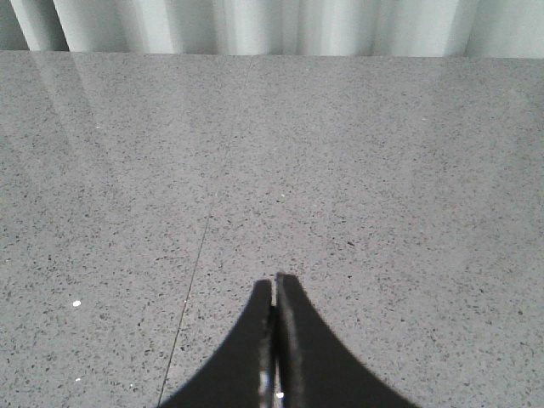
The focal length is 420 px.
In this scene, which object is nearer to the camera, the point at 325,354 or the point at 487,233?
the point at 325,354

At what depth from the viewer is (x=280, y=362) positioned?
0.306ft

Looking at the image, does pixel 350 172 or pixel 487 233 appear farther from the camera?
pixel 350 172

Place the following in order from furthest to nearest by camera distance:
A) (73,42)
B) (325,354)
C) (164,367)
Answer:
(73,42) → (164,367) → (325,354)

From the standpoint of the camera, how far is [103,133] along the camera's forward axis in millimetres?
470

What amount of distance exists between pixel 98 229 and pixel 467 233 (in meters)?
0.31

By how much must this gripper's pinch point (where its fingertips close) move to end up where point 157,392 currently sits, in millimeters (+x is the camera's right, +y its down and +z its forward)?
(-72, 90, 143)

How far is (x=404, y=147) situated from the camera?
44.3 cm

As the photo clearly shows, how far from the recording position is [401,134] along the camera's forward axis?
1.509 ft

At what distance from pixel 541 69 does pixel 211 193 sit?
490 mm

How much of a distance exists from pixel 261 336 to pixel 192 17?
603 millimetres

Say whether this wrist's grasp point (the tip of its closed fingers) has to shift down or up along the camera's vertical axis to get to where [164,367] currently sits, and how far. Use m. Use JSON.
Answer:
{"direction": "down", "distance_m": 0.079}

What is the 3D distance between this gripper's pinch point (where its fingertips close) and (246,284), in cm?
20.5

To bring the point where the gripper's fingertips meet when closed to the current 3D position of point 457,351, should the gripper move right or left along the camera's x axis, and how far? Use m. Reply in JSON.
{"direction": "right", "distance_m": 0.120}

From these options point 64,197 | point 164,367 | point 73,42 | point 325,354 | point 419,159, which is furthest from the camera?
point 73,42

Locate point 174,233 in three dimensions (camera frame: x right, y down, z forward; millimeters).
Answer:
(-80, 33, 356)

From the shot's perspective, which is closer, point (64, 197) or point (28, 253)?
point (28, 253)

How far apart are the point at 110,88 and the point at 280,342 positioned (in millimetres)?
529

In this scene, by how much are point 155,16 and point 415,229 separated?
18.21 inches

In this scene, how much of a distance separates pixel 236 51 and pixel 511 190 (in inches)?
16.74

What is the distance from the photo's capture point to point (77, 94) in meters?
0.54

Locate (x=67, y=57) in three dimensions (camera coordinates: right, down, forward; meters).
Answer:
(-0.295, -0.200, 0.618)

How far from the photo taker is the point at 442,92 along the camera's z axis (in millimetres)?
529

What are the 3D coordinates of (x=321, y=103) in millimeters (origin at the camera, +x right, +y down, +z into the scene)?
(64, -111, 514)

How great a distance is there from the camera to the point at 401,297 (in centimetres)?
30.6

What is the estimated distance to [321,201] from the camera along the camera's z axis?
1.257 ft

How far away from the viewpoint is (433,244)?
1.126 feet
